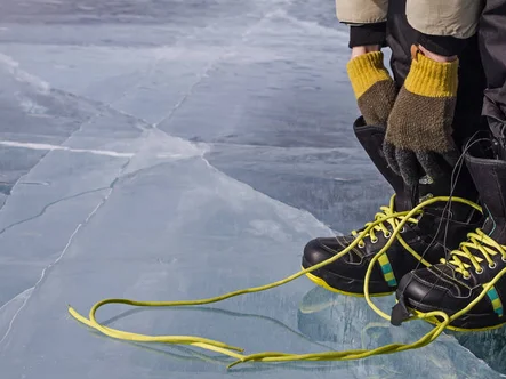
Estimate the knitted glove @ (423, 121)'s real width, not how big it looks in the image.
0.10 meters.
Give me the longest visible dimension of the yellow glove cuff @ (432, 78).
0.08 meters.
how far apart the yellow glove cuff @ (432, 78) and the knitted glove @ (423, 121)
0.07 meters.
